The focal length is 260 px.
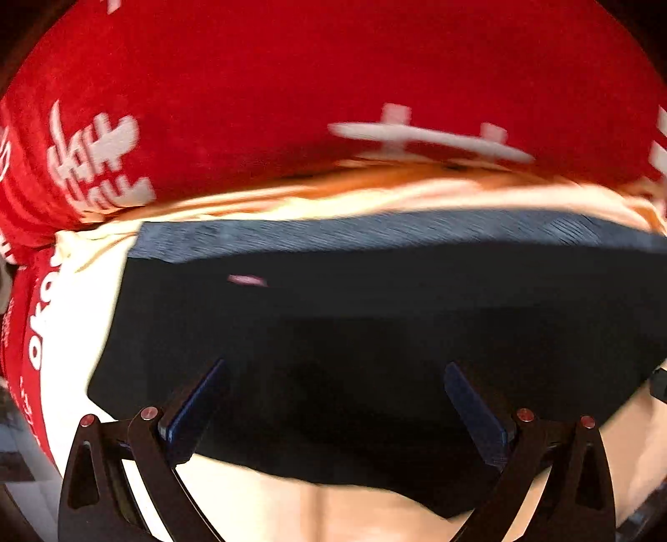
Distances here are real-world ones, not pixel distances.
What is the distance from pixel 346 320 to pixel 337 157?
11.4 centimetres

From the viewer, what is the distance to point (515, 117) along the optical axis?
0.12m

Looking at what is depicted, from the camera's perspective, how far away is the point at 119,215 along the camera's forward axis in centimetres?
19.6

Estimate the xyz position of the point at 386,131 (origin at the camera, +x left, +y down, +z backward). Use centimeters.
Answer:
(-3.4, -10.1, -14.8)

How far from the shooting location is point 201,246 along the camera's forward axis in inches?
7.11

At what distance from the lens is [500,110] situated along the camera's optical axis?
0.384 ft

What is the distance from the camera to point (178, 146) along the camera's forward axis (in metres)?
0.15

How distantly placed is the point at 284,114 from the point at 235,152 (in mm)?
49

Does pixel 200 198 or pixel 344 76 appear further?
pixel 200 198

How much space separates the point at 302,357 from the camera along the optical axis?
0.15 meters

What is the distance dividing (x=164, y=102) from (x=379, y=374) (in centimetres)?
22.5

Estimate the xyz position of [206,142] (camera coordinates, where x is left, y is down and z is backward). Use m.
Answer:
(0.094, -0.103, -0.149)

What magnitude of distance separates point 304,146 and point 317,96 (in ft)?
0.13

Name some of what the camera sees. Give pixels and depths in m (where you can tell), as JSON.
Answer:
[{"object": "dark navy pants", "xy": [375, 333], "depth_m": 0.146}, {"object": "pale desk", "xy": [354, 513]}, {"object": "red cloth", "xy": [291, 84], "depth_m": 0.117}]

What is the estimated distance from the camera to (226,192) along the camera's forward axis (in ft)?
0.64

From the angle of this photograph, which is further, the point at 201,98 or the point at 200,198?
the point at 200,198

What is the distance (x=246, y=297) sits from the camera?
163 mm
